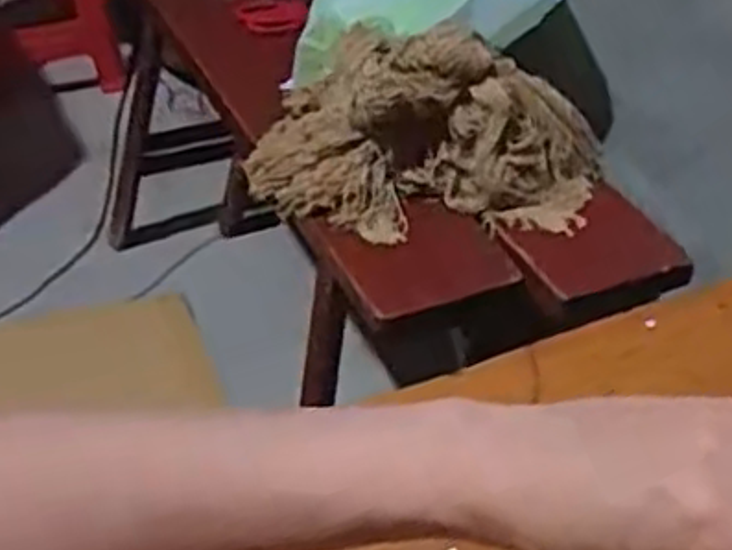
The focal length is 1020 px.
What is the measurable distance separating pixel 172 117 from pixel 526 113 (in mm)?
1246

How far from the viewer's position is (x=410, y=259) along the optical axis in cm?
101.6

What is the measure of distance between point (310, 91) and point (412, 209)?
0.525 ft

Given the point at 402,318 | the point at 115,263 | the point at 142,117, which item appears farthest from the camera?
the point at 142,117

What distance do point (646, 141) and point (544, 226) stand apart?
265 millimetres

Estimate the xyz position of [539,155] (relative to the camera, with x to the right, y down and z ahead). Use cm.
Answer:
(18.1, -12.4, 104.9)

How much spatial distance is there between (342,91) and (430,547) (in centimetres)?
63.7

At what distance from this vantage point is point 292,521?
1.095ft

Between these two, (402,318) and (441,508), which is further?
(402,318)

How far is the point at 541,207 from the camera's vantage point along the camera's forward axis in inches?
42.25

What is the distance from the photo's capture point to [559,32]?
116.8 centimetres

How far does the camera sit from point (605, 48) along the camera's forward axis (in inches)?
47.04

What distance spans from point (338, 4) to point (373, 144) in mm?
277

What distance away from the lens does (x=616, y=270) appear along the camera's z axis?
38.97 inches

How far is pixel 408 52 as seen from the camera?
1.001 metres

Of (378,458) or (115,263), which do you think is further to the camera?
(115,263)

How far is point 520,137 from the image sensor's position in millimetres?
1017

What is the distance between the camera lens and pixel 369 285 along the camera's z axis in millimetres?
993

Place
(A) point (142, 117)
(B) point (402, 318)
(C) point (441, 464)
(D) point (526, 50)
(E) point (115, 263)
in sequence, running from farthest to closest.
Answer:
(A) point (142, 117)
(E) point (115, 263)
(D) point (526, 50)
(B) point (402, 318)
(C) point (441, 464)

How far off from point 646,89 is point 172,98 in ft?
3.684

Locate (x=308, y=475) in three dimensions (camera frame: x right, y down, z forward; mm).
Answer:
(-18, 64, 330)

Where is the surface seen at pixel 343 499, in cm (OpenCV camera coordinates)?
(-0.7, 7.2, 33.2)

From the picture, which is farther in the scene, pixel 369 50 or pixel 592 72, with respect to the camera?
pixel 592 72
